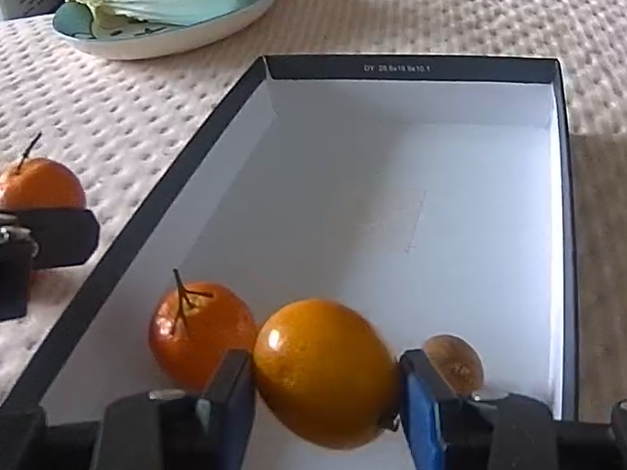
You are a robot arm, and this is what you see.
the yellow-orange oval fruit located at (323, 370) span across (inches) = 1.2
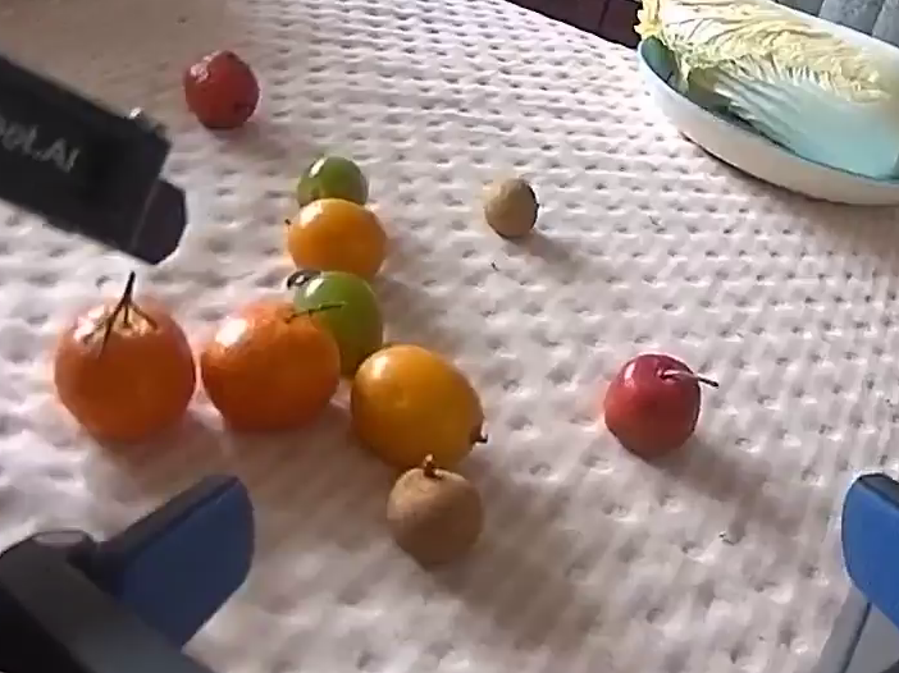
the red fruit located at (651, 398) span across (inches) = 1.1
